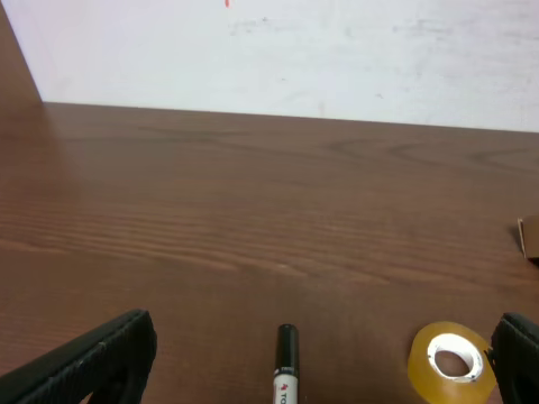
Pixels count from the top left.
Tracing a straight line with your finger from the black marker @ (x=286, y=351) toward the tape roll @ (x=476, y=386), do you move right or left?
right
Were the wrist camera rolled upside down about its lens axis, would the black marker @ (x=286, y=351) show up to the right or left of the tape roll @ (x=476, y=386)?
right
